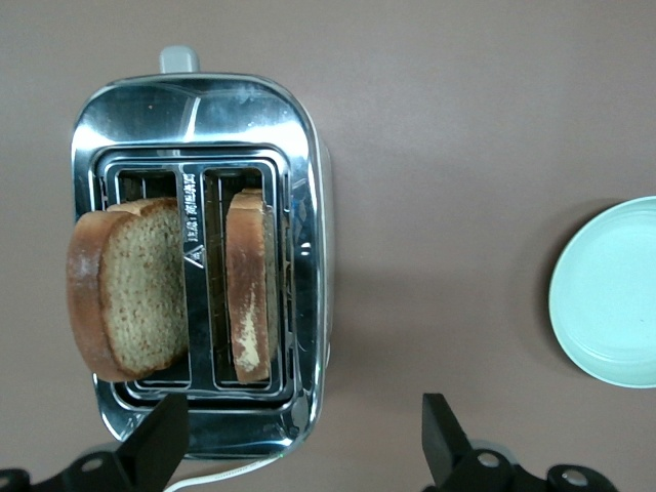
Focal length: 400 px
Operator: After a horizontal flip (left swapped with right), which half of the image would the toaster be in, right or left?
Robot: Right.
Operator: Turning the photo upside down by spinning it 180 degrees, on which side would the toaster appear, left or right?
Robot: Right.
